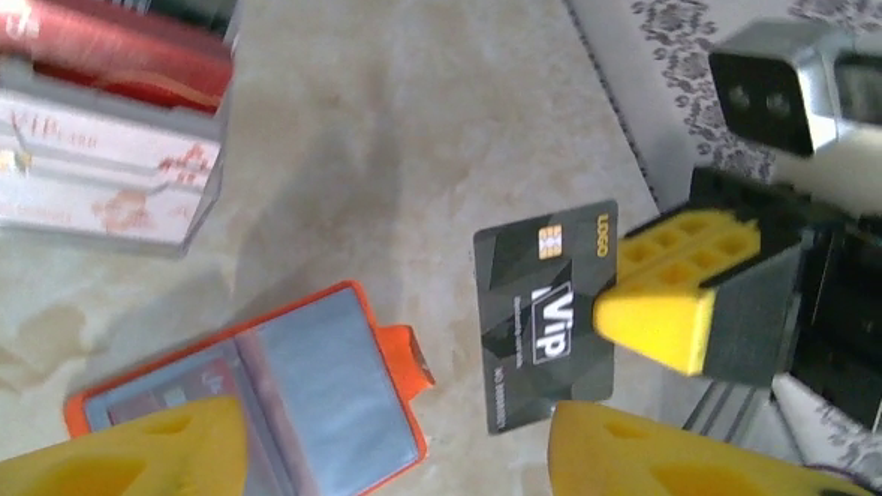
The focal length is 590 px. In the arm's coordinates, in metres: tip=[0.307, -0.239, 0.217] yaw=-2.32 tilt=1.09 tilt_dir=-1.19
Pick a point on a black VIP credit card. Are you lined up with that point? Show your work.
Black VIP credit card: at (544, 321)
Where the gripper would land if lowered vertically: (75, 475)
Offset right in the picture ≈ 0.107 m
Offset up in the picture ≈ 0.049 m
Picture right, in the arm's axes = (cos(yaw), sin(yaw)) = (cos(-2.32), sin(-2.32)) = (-0.681, -0.732)
Picture up, in the arm's axes = (-sin(yaw), cos(yaw)) = (0.732, -0.681)
Move = offset right × picture right + offset up × picture up = 0.107 × (-0.681, -0.732) + 0.049 × (0.732, -0.681) = (-0.037, -0.112) m
New position = tip + move = (0.307, -0.239) + (-0.037, -0.112) = (0.270, -0.351) m
Length of the move = √((-0.037)² + (-0.112)²) = 0.118 m
Lined up (within 0.02 m)? 0.118 ≥ 0.02, so no
